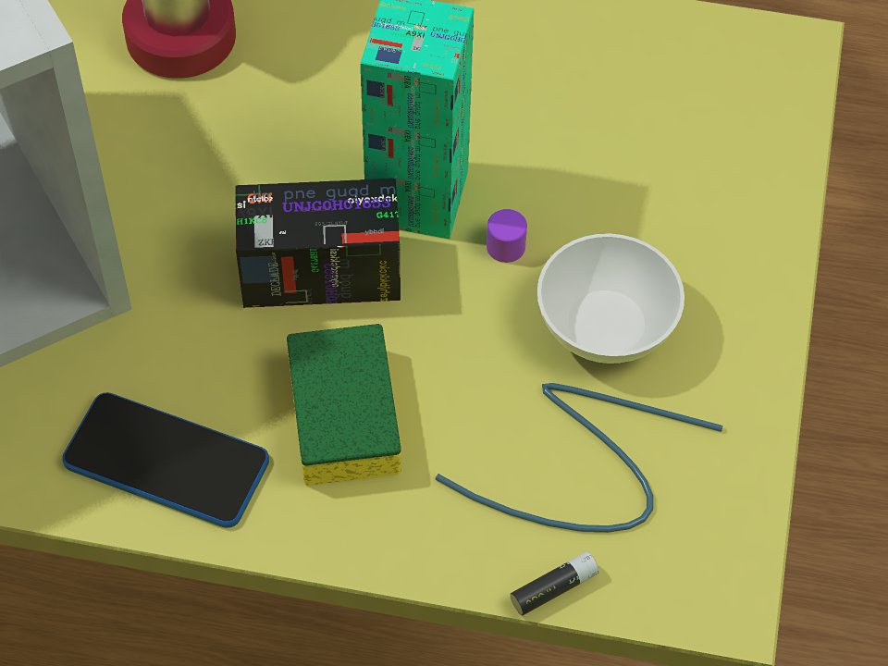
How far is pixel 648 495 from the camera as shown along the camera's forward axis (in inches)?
57.93

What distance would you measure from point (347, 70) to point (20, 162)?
0.939 feet

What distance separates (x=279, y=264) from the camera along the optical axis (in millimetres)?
1514

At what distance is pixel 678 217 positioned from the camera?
5.297ft

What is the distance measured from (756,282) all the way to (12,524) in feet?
1.99

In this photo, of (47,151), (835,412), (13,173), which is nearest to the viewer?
(47,151)

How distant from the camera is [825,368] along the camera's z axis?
2267mm

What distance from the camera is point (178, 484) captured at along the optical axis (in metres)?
1.47

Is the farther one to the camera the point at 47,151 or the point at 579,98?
the point at 579,98

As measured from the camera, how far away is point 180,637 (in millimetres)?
2079

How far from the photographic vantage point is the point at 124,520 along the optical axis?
1.46m

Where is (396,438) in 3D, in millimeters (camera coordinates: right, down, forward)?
(-35, 78, 1458)

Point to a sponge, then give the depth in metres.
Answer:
[344,404], 1.473 metres

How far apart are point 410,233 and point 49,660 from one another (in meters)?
0.73

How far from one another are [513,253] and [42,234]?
1.232ft

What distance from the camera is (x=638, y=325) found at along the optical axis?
61.14 inches

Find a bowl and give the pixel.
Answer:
[610, 297]

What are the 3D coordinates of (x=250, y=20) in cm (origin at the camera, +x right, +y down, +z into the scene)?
(-16.8, -27.1, 172.3)

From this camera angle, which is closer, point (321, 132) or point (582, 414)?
point (582, 414)
